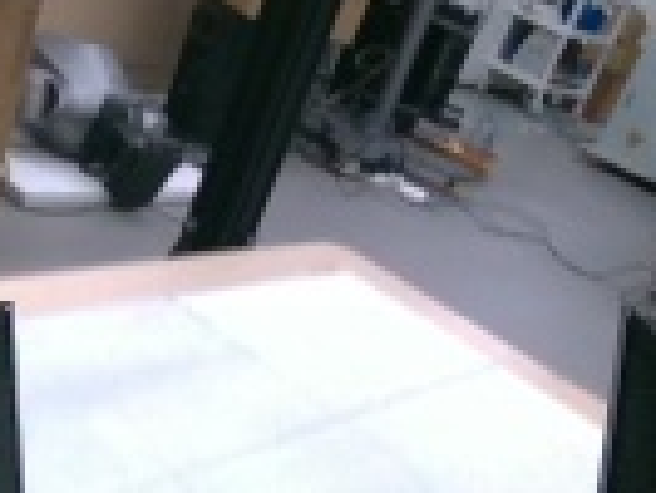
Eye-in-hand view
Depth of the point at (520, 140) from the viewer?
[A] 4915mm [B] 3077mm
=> A
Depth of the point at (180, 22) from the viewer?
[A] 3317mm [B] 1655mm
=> A
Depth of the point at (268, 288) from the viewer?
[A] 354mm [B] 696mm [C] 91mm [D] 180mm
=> B
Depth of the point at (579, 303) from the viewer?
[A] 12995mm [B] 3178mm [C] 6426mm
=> B
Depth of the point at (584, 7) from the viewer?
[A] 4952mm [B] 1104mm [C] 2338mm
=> A
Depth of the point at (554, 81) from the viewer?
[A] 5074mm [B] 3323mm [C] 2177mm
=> A
